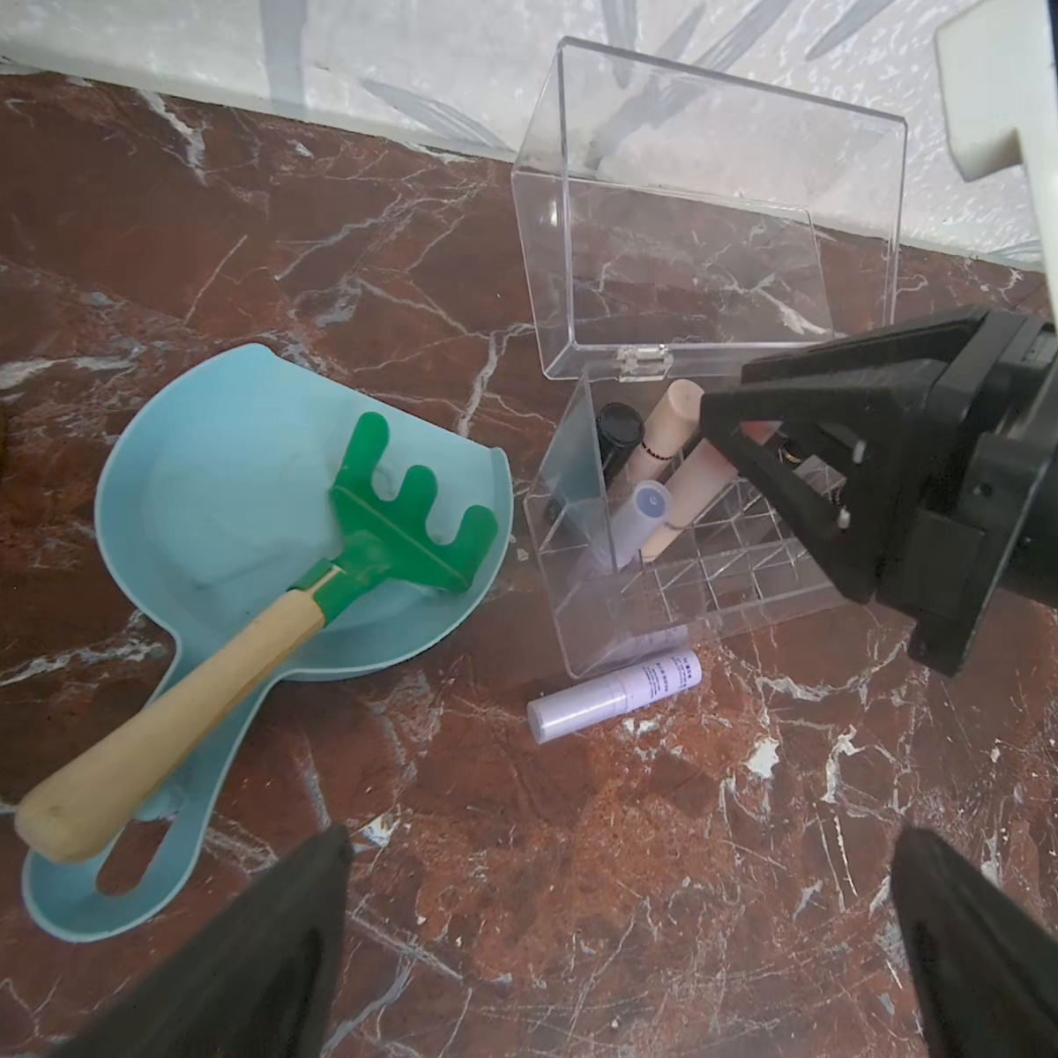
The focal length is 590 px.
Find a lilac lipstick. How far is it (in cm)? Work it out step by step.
Pixel: (617, 694)
Endpoints: (530, 724), (700, 664)
Size in the image = √((700 - 530)² + (724 - 664)²) = 180 px
Physical size ≈ 8.2 cm
Distance from the camera = focal length × physical size / size in the image = 590 × 8.2 / 180 = 26.9 cm
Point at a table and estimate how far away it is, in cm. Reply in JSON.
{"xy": [780, 870], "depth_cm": 26.9}
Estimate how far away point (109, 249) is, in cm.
27.1
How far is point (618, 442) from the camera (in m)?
0.23
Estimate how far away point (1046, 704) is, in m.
0.37
